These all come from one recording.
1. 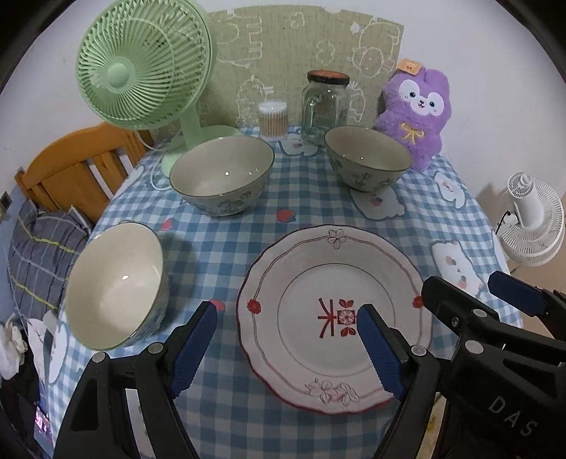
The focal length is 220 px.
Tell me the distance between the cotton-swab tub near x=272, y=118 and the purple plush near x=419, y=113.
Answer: about 10.4 in
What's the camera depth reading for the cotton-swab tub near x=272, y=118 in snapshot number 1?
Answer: about 13.3 in
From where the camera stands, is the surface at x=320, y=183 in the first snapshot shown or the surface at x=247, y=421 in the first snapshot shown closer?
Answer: the surface at x=247, y=421 in the first snapshot shown
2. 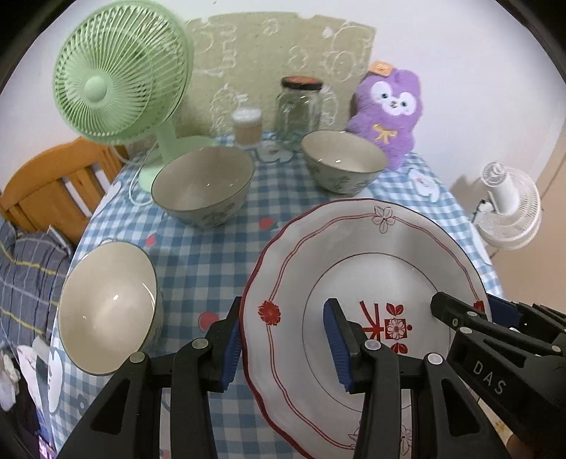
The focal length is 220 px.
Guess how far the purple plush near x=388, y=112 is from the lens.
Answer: about 12.0 in
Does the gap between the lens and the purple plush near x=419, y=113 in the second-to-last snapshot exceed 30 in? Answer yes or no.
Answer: no
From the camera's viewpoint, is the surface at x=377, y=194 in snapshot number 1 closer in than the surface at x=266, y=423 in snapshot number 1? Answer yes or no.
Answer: no
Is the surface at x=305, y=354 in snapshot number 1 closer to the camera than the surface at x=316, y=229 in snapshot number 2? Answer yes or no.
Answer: no
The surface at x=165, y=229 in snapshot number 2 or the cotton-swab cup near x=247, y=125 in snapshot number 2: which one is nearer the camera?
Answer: the surface at x=165, y=229 in snapshot number 2
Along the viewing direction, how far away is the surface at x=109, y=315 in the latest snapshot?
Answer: about 6.5 in
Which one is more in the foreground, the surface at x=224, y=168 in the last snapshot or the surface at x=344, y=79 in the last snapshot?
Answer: the surface at x=224, y=168 in the last snapshot
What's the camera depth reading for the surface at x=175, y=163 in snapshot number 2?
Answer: about 9.8 in
